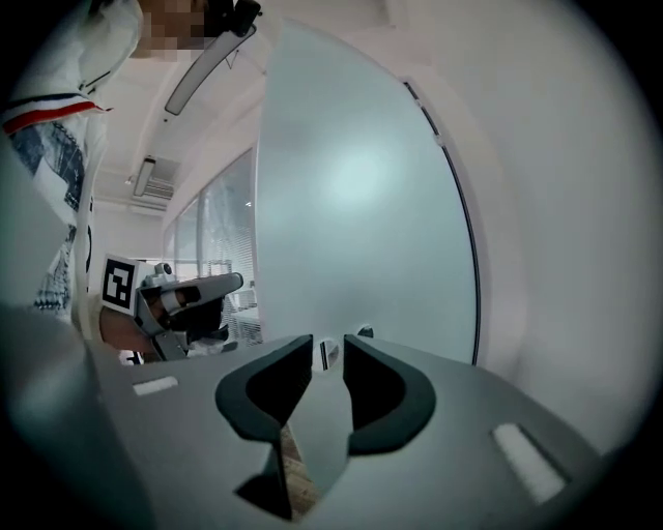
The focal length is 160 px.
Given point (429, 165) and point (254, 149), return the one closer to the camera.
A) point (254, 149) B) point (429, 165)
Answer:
B
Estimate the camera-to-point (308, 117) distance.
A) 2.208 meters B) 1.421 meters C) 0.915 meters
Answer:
C
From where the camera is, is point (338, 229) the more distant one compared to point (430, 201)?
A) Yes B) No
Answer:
A
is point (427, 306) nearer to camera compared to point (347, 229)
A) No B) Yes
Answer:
B
